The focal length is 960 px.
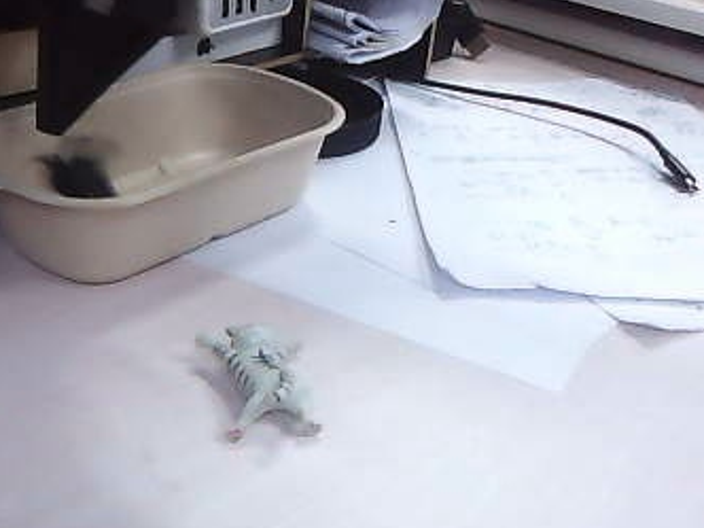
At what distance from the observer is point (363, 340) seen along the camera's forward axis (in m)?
0.399

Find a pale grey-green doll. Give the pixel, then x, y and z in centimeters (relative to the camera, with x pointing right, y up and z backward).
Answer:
(259, 376), at (-3.4, -4.1, -34.8)

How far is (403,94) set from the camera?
0.662 meters

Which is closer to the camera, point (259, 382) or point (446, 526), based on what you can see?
point (446, 526)

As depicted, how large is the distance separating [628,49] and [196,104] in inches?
14.72

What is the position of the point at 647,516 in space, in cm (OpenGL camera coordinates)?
(9.8, -8.4, -32.4)

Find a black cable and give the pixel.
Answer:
[613, 124]

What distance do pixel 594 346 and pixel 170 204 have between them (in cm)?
19.1

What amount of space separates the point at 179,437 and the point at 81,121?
0.209 m

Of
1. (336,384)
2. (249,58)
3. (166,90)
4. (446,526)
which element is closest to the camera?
(446,526)

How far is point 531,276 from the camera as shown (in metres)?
0.456

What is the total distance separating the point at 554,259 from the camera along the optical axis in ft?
1.554

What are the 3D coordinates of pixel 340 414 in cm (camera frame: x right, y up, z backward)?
(-0.4, -5.6, -35.4)

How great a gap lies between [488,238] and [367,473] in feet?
0.622

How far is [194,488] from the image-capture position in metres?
0.312

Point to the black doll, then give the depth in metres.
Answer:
(83, 172), 0.482 metres

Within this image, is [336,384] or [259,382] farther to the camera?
[336,384]

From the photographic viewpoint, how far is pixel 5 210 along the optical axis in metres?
0.410

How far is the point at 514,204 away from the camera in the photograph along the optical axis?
524 mm

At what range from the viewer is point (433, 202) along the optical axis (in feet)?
1.695
